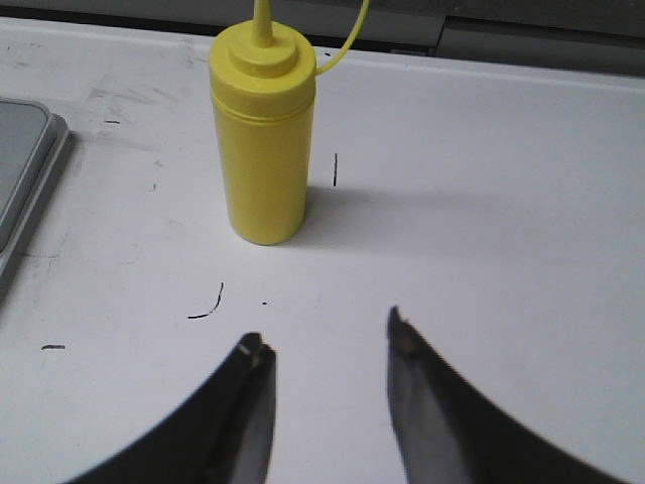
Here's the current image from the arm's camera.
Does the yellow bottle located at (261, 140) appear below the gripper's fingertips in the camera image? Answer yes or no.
No.
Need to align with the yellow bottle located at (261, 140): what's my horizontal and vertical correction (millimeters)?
Shift 39 mm to the left and 17 mm up.
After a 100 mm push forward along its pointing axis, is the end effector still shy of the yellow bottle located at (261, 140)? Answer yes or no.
yes
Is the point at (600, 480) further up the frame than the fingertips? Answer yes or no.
No.
